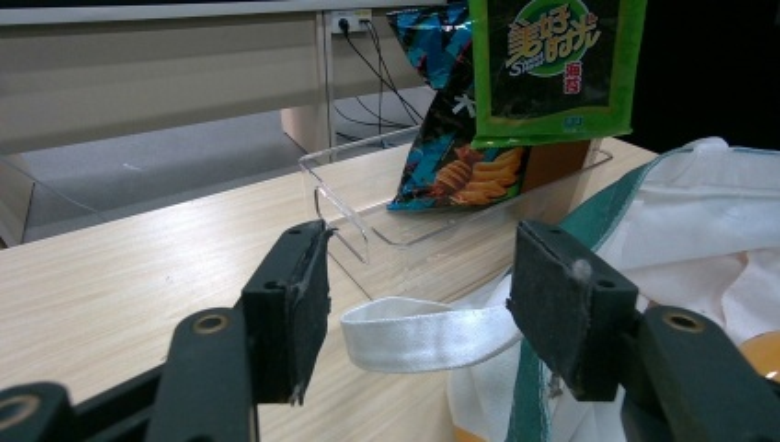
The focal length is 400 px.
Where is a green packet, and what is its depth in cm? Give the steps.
Pixel: (556, 46)
Edges: (475, 73), (633, 73)
Apparent span = 633 − 475 = 158 px
Physical span ≈ 10.9 cm
Depth = focal length × physical span ÷ apparent span = 400 × 10.9 ÷ 158 = 27.6 cm
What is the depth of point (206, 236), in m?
0.381
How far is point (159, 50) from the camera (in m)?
1.215
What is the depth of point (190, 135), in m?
2.086
